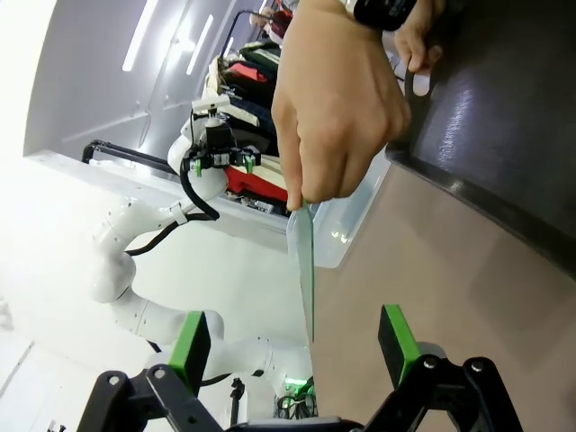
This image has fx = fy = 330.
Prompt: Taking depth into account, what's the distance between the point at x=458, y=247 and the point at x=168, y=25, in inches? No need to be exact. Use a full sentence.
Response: distance from the point at x=458, y=247 to the point at x=168, y=25 is roughly 159 in

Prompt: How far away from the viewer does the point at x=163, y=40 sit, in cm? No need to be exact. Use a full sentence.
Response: The z-distance from the camera to the point at x=163, y=40 is 327 cm.

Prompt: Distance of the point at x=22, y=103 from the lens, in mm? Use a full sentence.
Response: The point at x=22, y=103 appears at a camera distance of 1470 mm.

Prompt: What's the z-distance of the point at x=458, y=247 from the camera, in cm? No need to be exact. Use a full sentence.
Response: Relative to the camera, the point at x=458, y=247 sits at a depth of 35 cm.

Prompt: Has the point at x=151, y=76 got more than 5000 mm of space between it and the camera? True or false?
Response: False.

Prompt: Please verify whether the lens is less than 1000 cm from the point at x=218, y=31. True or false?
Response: True.

